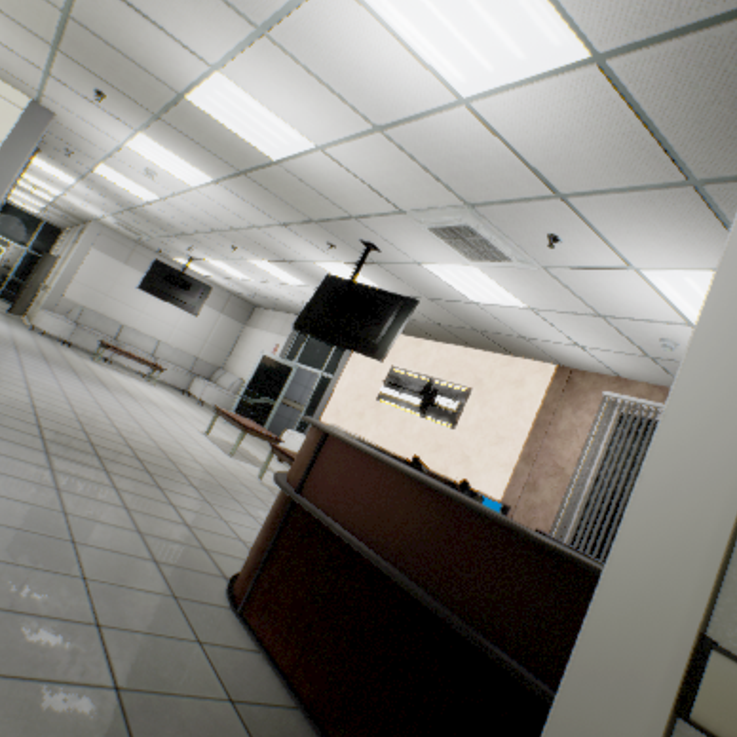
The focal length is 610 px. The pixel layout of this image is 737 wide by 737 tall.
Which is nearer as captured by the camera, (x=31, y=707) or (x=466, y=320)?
(x=31, y=707)

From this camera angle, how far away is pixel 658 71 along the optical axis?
8.34 ft

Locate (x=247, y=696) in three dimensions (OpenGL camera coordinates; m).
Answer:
(-0.52, -1.47, -2.92)

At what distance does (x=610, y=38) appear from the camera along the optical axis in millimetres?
2508

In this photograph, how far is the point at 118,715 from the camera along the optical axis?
2.41 meters

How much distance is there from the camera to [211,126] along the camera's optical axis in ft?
19.6

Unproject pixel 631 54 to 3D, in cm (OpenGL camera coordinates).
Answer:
(119, 142, -253)

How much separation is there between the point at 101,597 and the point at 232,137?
14.2 ft

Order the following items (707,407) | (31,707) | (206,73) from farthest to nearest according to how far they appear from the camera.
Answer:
1. (206,73)
2. (31,707)
3. (707,407)

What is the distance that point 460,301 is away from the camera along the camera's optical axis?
7.88 meters

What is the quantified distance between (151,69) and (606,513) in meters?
6.85

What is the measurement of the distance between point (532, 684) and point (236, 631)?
203 cm

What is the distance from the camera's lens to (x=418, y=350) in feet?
38.4

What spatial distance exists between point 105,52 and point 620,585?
5.90 meters

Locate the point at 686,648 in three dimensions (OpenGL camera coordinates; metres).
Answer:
(0.76, -0.66, -1.40)

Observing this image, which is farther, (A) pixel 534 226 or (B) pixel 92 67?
(B) pixel 92 67

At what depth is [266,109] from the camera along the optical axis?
16.4 feet

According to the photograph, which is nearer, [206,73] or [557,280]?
[206,73]

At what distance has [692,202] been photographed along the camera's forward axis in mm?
3347

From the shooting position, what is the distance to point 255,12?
12.1ft

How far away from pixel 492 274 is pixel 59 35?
4553mm

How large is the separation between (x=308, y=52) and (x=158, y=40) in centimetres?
158

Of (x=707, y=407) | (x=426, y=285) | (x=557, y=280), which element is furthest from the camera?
(x=426, y=285)
